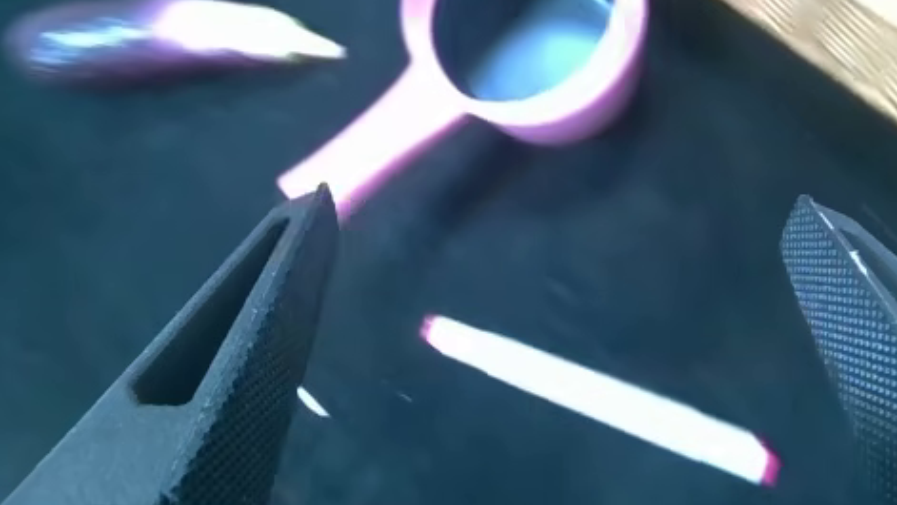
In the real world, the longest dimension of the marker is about 16.5 centimeters.
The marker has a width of 2.0 centimeters.
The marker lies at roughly 27.1 centimeters from the camera.
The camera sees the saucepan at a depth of 29.0 centimeters.
